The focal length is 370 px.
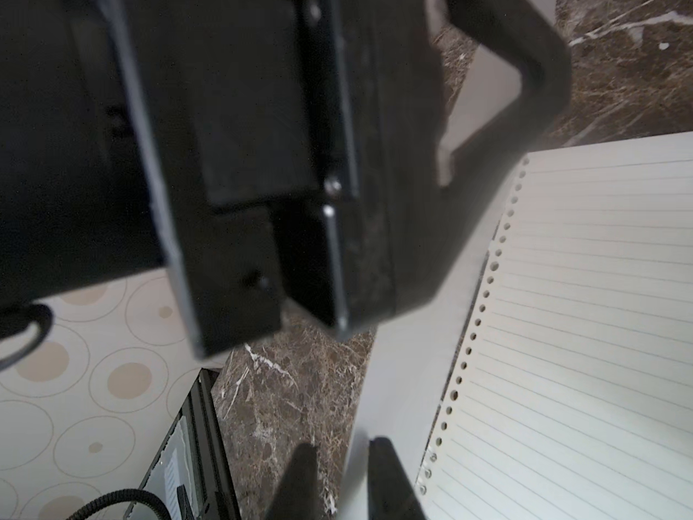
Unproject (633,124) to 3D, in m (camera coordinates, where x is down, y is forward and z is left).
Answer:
(-0.079, 0.228, -0.177)

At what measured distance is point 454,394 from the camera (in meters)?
0.253

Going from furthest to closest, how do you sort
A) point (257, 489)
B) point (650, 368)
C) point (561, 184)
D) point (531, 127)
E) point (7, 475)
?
1. point (7, 475)
2. point (257, 489)
3. point (561, 184)
4. point (650, 368)
5. point (531, 127)

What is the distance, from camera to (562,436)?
19.6cm

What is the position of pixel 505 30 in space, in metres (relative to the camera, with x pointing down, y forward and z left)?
(-0.044, 0.075, -0.033)

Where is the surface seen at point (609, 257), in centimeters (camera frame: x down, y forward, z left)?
(-0.2, 21.0, -14.8)

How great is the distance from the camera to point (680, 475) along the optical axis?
0.524ft

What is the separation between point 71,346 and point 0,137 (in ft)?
1.865

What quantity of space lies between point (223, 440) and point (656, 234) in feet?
1.551

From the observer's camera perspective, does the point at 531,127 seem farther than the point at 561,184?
No

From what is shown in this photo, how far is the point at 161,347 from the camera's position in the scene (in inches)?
22.02

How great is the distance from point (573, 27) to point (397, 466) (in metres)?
0.342

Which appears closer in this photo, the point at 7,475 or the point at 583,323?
the point at 583,323

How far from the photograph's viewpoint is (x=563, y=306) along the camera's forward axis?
0.719 ft

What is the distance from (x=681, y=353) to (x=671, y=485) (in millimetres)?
53

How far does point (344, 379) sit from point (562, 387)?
18.3 centimetres

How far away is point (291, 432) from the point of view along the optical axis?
36.7 cm

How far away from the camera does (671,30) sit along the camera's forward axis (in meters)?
0.231

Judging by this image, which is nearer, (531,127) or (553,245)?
(531,127)

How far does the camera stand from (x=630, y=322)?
0.629 ft

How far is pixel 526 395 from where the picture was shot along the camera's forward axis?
216 millimetres

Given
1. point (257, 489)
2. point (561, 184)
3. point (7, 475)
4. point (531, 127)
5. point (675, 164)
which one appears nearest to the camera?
point (531, 127)
